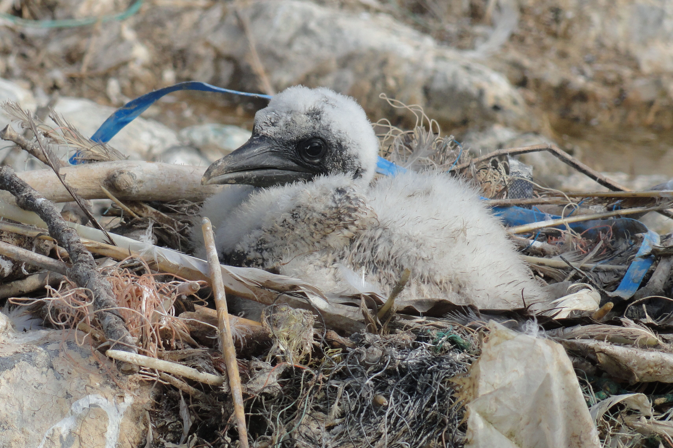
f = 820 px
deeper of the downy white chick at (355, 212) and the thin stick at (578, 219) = thin stick
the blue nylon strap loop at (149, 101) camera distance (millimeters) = 646
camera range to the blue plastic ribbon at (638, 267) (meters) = 0.58
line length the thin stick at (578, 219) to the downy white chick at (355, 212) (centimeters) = 20
